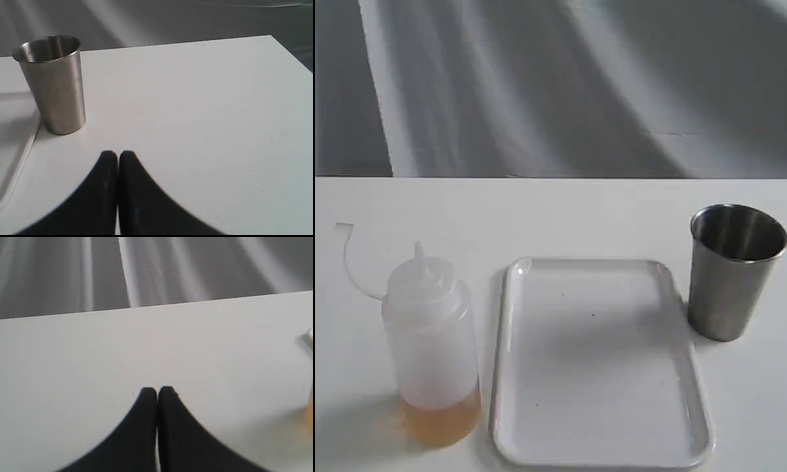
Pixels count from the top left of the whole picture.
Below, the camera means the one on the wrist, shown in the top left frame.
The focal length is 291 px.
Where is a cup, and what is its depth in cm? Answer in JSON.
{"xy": [54, 86], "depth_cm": 37.1}
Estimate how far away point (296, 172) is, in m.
0.33
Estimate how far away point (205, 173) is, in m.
0.34
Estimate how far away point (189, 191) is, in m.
0.32
